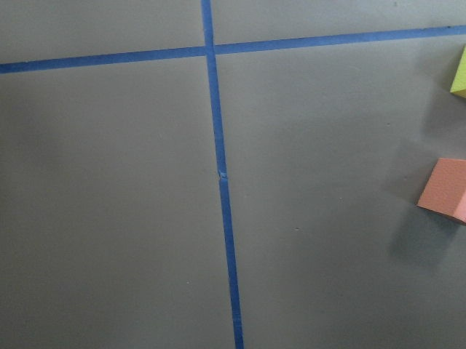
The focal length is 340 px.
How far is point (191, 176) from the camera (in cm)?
37.4
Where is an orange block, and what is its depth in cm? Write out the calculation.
Location: (445, 200)
Edge pixels: (441, 214), (461, 159)
Apparent size = √((461 − 441)² + (214 − 159)²) = 59 px
Physical size ≈ 6.1 cm
Depth = focal length × physical size ÷ apparent size = 340 × 6.1 ÷ 59 = 35.2 cm
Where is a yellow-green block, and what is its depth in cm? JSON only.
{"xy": [460, 72], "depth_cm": 37.0}
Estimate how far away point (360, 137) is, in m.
0.38
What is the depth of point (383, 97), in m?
0.38
